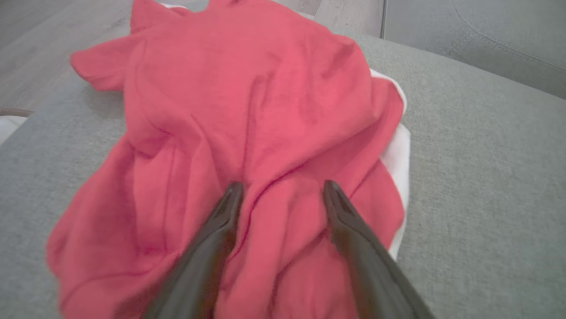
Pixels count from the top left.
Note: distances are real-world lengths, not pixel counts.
The straight-line distance between the spot at pixel <109, 247> and the spot at pixel <109, 135> is 7.7 cm.
Out of the spot at pixel <159, 216> and the spot at pixel <115, 56>, the one further from the camera is the spot at pixel <115, 56>.
From where the picture was taken, the spot at pixel <226, 57> is about 12.8 cm away.
The real-world distance between the spot at pixel <110, 220> and the spot at pixel <409, 69> is approximately 21.9 cm.
From where the picture was taken, the spot at pixel <109, 135> is about 12.9 cm away.
The spot at pixel <115, 56> and the spot at pixel <159, 216> sit about 12.1 cm from each other.
